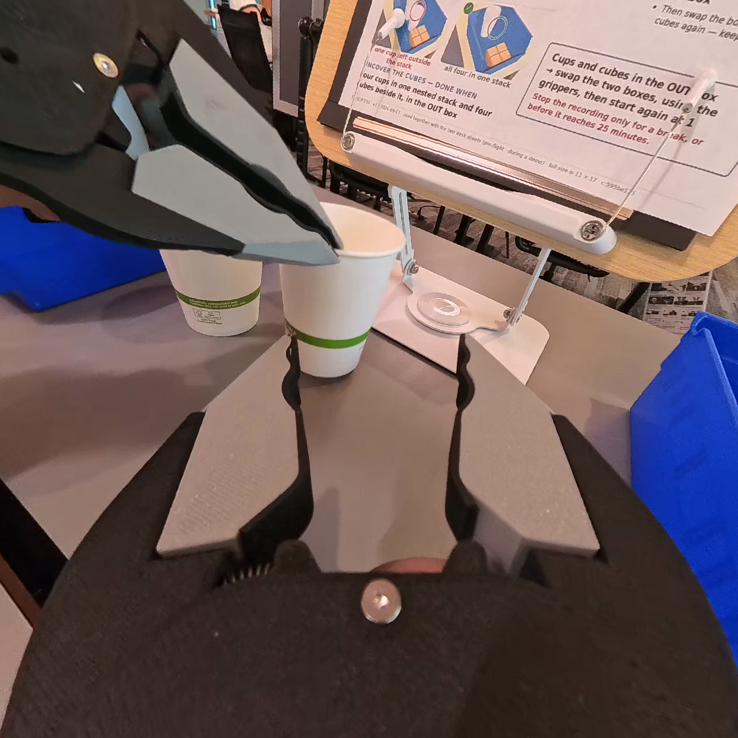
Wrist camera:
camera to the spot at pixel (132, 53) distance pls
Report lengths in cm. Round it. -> 11 cm
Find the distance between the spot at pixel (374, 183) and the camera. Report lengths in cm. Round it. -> 194 cm
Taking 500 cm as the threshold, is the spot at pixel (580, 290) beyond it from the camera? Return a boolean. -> false
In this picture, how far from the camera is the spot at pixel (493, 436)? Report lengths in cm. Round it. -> 8 cm
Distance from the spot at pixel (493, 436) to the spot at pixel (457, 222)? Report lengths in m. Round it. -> 3.37 m
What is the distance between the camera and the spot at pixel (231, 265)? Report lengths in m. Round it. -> 0.26 m
